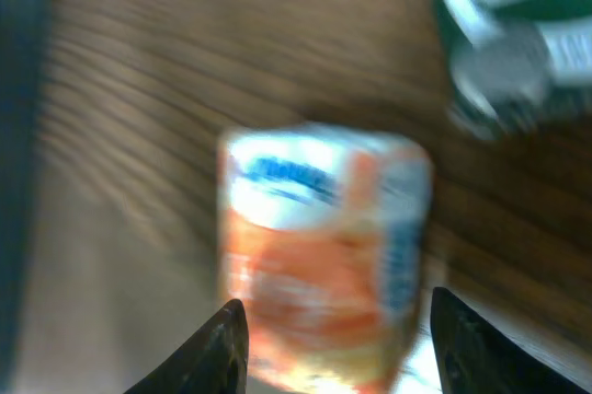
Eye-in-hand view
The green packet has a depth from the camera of 2.7 inches.
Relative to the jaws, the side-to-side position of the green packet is 1.8 inches to the right.
